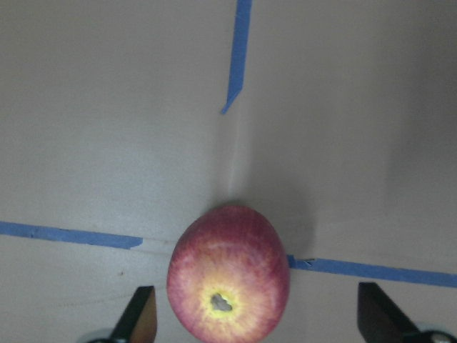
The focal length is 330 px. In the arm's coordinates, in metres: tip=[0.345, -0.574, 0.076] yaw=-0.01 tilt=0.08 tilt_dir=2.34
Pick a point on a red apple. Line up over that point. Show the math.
Red apple: pixel (229, 280)
Going straight down, the gripper lands at: (254, 278)
Error right in the picture ≈ -0.013 m
Error up in the picture ≈ -0.001 m
Picture right, in the arm's axes = (cos(yaw), sin(yaw)) = (cos(-0.01), sin(-0.01)) = (1.000, -0.010)
Picture up, in the arm's axes = (-sin(yaw), cos(yaw)) = (0.010, 1.000)
Move = error right × picture right + error up × picture up = -0.013 × (1.000, -0.010) + (-0.001) × (0.010, 1.000) = (-0.013, -0.001) m
New position = tip + move = (0.345, -0.574) + (-0.013, -0.001) = (0.332, -0.575) m
Length of the move = √((-0.013)² + (-0.001)²) = 0.013 m
Lined up before moving (within 0.02 m)? 0.013 < 0.02, so yes
